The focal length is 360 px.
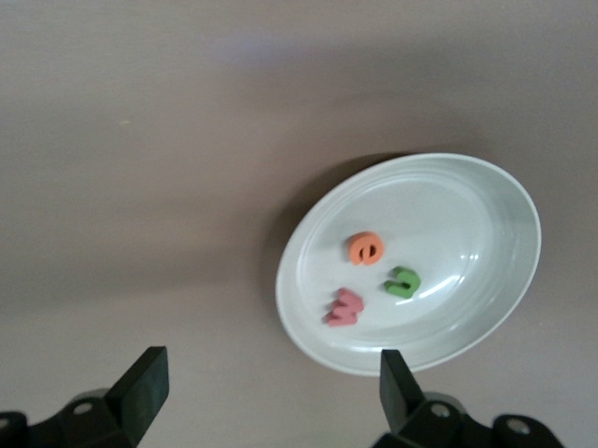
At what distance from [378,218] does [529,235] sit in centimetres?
11.3

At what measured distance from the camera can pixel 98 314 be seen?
27.7cm

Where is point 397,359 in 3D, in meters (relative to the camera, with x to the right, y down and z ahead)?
(0.036, 0.050, 0.135)

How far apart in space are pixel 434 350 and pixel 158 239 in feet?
0.81

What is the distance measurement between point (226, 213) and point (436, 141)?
150 mm

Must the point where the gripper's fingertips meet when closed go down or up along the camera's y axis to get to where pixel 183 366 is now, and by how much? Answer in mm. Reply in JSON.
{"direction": "down", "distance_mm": 63}

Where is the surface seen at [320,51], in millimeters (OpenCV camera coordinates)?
(11, -100, 207)

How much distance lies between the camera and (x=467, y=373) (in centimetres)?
36.5

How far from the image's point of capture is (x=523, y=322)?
33.7cm

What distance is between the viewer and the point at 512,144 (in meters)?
0.25

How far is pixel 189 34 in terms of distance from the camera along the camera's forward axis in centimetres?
19.6

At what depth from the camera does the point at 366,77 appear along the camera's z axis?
21.7 cm

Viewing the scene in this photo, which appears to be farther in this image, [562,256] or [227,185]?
[562,256]

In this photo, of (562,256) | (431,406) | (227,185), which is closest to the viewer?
(431,406)

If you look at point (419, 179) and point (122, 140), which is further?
point (419, 179)

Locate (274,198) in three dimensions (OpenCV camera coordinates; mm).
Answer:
(-19, -19, 248)

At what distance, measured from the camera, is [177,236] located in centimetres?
25.3

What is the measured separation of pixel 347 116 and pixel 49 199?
19.8 centimetres

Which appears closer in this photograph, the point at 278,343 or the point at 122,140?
the point at 122,140

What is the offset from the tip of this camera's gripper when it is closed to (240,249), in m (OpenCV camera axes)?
(-0.033, -0.042, 0.100)

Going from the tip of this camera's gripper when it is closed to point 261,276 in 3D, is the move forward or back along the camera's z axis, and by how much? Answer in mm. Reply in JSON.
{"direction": "forward", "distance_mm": 114}

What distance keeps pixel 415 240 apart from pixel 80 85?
0.785 feet

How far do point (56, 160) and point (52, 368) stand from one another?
186 mm

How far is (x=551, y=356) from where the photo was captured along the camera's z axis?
0.37 metres

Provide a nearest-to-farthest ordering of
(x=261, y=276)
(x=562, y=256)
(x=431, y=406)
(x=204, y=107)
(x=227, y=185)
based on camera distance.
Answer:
(x=431, y=406), (x=204, y=107), (x=227, y=185), (x=261, y=276), (x=562, y=256)

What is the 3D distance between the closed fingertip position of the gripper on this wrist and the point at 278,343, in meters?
0.16

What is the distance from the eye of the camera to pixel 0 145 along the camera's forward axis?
212mm
